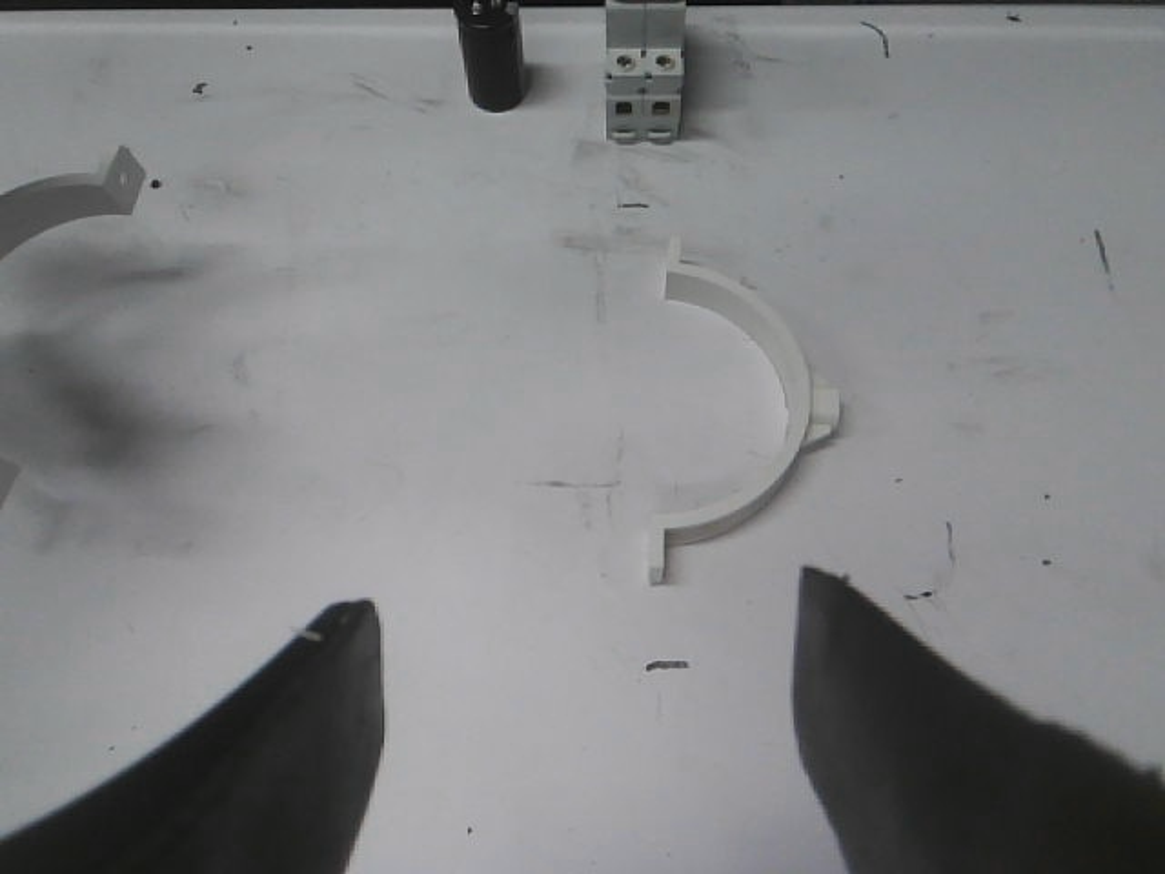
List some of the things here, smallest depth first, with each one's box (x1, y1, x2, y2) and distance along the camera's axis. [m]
1. gray curved plastic part: [0, 146, 146, 506], 0.348 m
2. white semicircular plastic part: [648, 239, 841, 584], 0.360 m
3. gray terminal block: [606, 0, 686, 144], 0.408 m
4. black cylinder: [453, 0, 524, 113], 0.418 m

